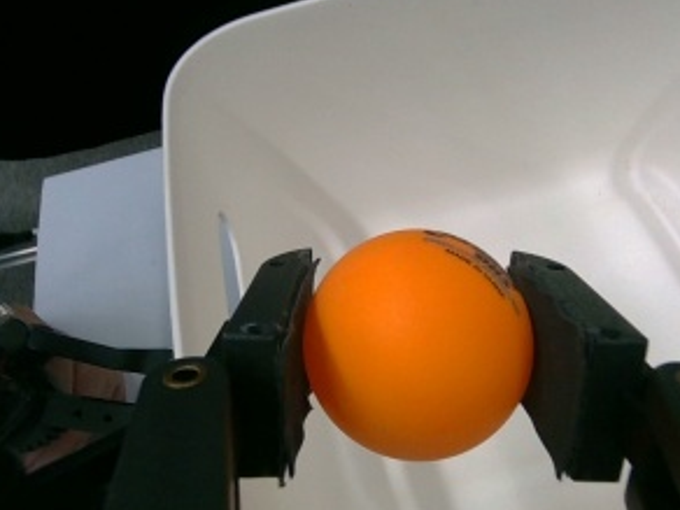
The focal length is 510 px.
[request] Which is nearest the camera out of the surface at [653, 145] and the orange ball seen at [418, 343]?
Options: the orange ball seen at [418, 343] | the surface at [653, 145]
[reply] the orange ball seen at [418, 343]
[request] Hey, which is nearer the camera, the surface at [506, 164] or the surface at [168, 175]?
Options: the surface at [168, 175] | the surface at [506, 164]
[reply] the surface at [168, 175]
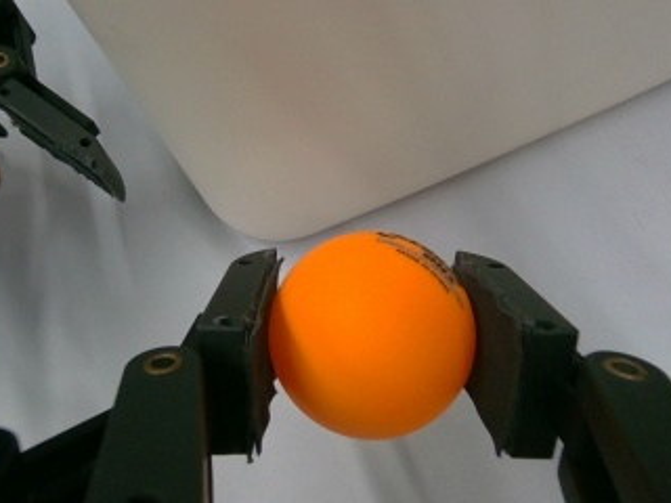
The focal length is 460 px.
[request] Which is nearest the camera out of the orange ball seen at [372, 334] and the surface at [594, 248]?
Options: the surface at [594, 248] | the orange ball seen at [372, 334]
[reply] the orange ball seen at [372, 334]
[request] Hey, which is nearer the camera, the surface at [550, 114] or the surface at [414, 116]?
Options: the surface at [550, 114] | the surface at [414, 116]
[reply] the surface at [414, 116]
